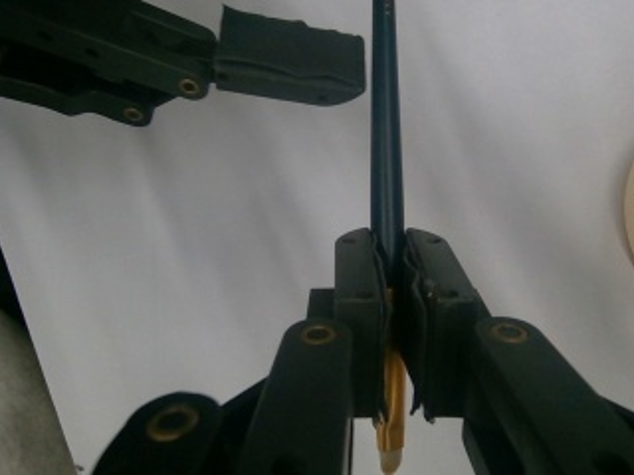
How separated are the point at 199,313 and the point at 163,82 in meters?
0.096

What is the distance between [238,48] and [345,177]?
0.262 ft

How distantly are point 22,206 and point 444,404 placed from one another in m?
0.196

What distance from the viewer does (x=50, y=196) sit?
0.639ft

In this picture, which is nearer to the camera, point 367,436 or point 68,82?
point 68,82

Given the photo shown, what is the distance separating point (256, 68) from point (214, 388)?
125mm

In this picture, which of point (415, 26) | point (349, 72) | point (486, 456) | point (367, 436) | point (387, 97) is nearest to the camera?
point (486, 456)

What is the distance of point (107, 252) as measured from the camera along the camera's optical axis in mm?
189

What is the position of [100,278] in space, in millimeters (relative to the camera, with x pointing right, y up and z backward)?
(-90, -17, -188)

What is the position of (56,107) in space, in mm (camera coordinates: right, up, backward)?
(-76, 38, -133)

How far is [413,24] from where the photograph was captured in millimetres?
192

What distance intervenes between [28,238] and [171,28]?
12.5 cm

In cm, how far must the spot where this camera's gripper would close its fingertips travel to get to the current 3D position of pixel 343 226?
7.3

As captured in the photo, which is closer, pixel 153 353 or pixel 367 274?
pixel 367 274

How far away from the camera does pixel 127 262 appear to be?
7.39 inches

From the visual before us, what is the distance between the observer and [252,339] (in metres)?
0.179

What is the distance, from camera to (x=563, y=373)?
5.6 centimetres

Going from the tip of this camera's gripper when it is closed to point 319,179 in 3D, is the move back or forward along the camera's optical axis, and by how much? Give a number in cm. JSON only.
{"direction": "forward", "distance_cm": 7.5}

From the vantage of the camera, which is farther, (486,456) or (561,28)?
(561,28)

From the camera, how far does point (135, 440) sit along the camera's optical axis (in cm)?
5.2

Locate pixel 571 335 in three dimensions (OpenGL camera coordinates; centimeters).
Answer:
(10.4, -4.0, -16.8)

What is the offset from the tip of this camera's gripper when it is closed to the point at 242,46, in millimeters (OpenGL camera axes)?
(-38, 58, -6)

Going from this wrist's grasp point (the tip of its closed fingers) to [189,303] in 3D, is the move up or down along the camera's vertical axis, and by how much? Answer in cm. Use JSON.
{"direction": "down", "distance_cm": 2.1}

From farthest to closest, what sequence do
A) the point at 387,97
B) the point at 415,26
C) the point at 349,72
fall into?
1. the point at 415,26
2. the point at 349,72
3. the point at 387,97

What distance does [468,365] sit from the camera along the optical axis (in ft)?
0.234

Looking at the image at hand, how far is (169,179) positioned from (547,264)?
165 mm

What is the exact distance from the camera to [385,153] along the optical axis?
3.43 inches
